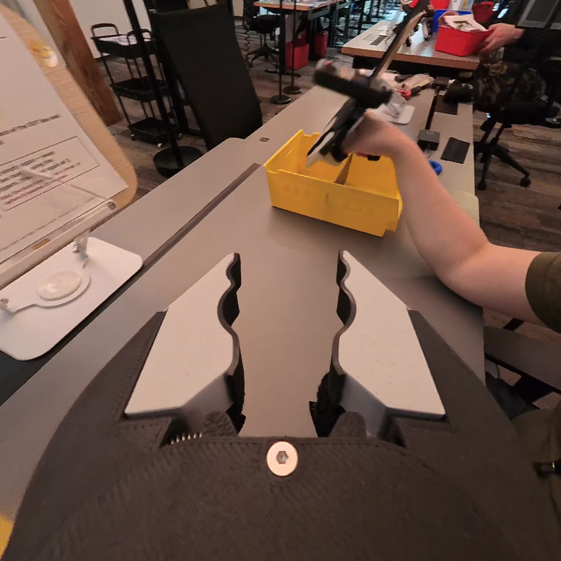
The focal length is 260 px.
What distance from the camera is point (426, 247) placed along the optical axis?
1.491 feet

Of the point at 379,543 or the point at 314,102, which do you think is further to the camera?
the point at 314,102

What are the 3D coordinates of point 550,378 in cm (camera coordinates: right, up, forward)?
(50.9, -18.5, 47.3)

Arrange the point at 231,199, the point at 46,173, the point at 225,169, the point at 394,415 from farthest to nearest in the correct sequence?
the point at 225,169 > the point at 231,199 > the point at 46,173 > the point at 394,415

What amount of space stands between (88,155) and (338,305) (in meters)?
0.431

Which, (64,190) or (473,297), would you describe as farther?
(473,297)

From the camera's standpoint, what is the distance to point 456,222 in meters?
0.424

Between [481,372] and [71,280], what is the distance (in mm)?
672

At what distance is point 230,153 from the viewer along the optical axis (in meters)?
0.797

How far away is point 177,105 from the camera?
90.56 inches

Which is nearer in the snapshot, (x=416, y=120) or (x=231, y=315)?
(x=231, y=315)

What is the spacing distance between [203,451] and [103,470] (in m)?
0.021

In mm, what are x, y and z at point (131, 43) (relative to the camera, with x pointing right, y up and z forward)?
(-989, 1591, 1774)

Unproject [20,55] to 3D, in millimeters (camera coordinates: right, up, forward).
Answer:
(-294, 256, 306)

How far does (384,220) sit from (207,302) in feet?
1.656

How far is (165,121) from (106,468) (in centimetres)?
226.4

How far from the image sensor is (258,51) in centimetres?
405.3

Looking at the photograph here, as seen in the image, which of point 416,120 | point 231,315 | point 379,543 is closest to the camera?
point 379,543

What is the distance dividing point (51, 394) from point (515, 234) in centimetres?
224.7

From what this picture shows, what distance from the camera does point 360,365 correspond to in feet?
0.237

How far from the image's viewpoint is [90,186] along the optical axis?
37.3cm

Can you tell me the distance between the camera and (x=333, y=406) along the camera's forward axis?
13.30 inches

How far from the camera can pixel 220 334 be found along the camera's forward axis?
0.084 metres
